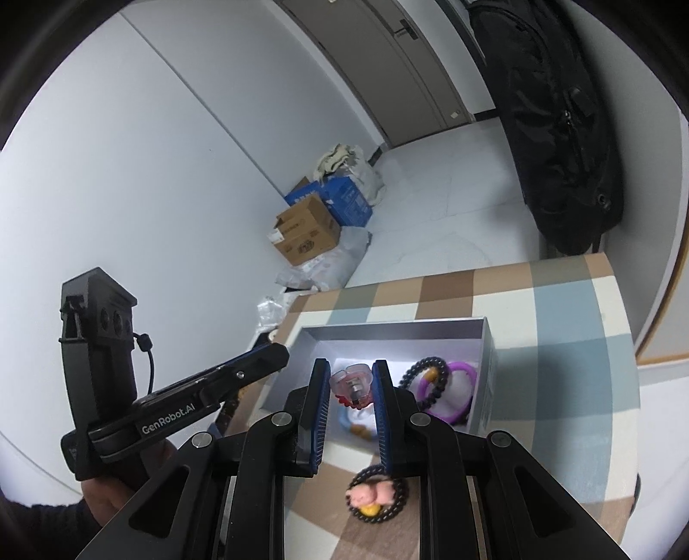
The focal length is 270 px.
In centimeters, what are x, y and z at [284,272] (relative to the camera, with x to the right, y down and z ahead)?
(-33.0, -12.8, 125.9)

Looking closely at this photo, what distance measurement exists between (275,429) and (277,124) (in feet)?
5.58

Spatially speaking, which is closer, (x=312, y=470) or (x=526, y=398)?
(x=312, y=470)

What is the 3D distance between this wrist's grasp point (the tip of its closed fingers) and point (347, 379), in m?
0.01

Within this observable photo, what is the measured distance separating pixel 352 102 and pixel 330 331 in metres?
2.45

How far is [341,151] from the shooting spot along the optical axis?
4.169 ft

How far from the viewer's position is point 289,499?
199 mm

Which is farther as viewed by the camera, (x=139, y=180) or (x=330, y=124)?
(x=330, y=124)

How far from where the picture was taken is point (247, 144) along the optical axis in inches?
44.93

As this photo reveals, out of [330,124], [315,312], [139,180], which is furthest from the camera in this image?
[330,124]

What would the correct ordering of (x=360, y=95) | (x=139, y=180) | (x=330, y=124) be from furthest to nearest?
(x=360, y=95) > (x=330, y=124) > (x=139, y=180)

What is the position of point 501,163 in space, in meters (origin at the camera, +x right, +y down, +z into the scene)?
(0.799, -0.724, 1.127)

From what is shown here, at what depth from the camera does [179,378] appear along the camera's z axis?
84.5cm

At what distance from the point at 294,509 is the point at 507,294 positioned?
0.947ft

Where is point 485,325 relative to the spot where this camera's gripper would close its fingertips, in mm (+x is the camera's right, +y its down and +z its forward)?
(82, -20, 22)

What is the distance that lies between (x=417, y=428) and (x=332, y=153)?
150.0cm

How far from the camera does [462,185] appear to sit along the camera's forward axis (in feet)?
3.90

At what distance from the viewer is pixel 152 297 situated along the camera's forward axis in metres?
0.79

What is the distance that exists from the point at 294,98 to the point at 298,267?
4.114 feet

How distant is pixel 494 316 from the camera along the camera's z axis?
0.22 metres

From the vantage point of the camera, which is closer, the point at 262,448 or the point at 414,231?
the point at 262,448

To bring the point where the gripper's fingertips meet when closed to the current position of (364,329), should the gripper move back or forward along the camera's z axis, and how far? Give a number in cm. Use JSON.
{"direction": "forward", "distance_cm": 9.3}

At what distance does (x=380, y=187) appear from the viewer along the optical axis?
1.60m

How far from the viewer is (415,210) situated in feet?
4.16

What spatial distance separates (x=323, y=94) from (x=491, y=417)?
7.574ft

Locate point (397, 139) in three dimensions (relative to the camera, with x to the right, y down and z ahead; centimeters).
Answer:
(41.9, -148.8, 214.2)

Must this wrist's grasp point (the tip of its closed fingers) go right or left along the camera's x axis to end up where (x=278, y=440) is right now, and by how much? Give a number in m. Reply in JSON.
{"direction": "left", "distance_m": 0.023}
